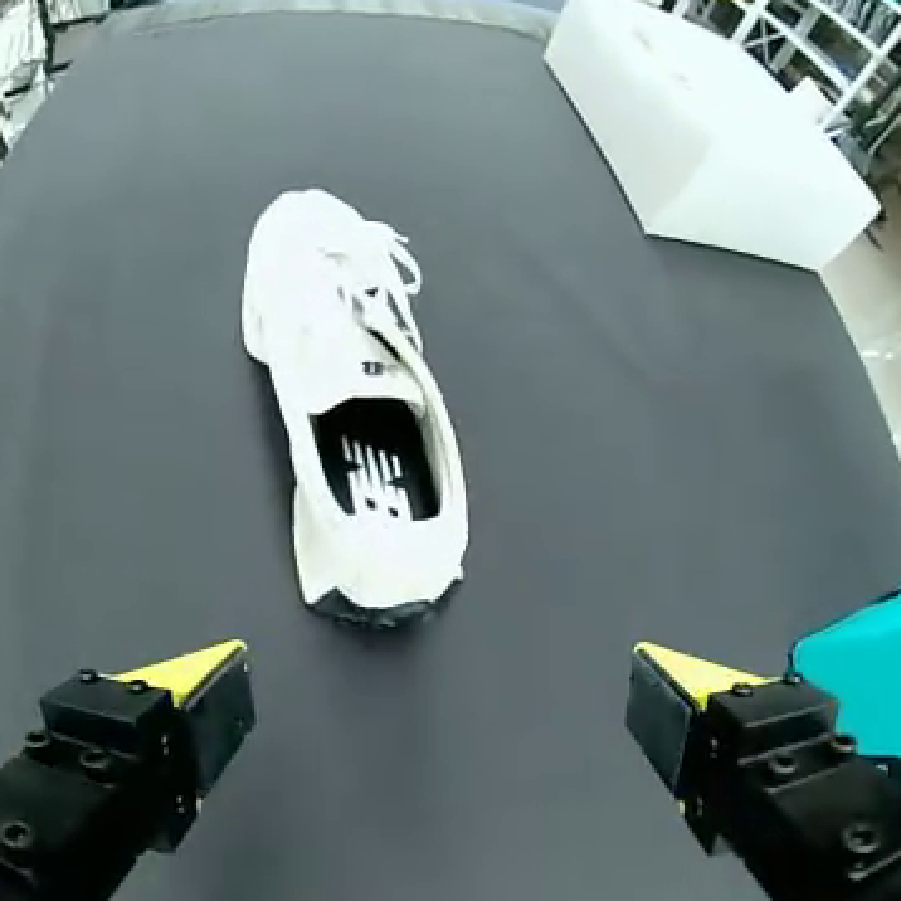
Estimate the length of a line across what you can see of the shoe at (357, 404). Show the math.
Physical span ≈ 7.5 cm
Edge pixels: (285, 421), (437, 387)
Span in the image = √((437 − 285)² + (421 − 387)²) = 156 px
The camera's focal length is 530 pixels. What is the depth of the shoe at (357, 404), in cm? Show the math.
Distance from the camera = focal length × physical span / span in the image = 530 × 7.5 / 156 = 25.5 cm
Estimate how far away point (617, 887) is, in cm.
24.9
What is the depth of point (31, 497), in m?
0.26
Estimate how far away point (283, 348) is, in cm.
26.1
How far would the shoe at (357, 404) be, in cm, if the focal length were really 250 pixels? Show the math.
Distance from the camera = focal length × physical span / span in the image = 250 × 7.5 / 156 = 12.0 cm
